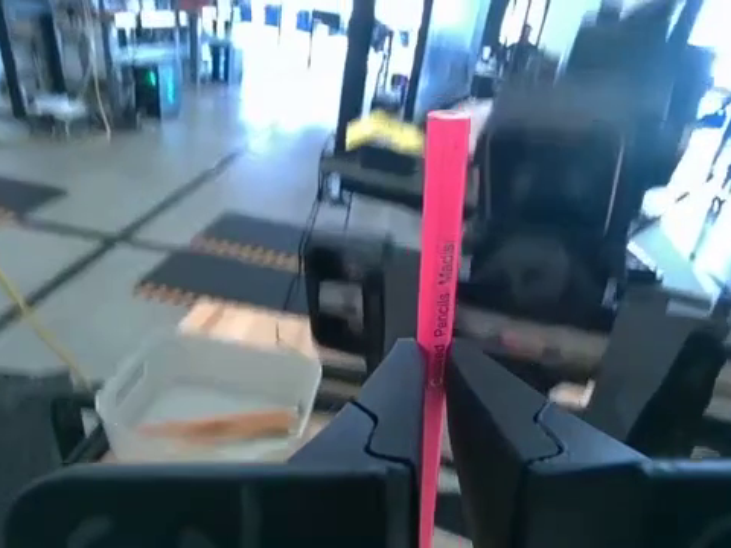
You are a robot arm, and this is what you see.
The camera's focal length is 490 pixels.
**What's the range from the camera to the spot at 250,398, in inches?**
~23.2 in.

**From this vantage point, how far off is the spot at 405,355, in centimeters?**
~9.5 cm.

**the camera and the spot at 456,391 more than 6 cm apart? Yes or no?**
Yes.

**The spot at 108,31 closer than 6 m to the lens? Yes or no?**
Yes.

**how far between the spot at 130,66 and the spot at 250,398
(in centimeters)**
~466.6 cm.

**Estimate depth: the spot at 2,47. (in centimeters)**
~365.5 cm.

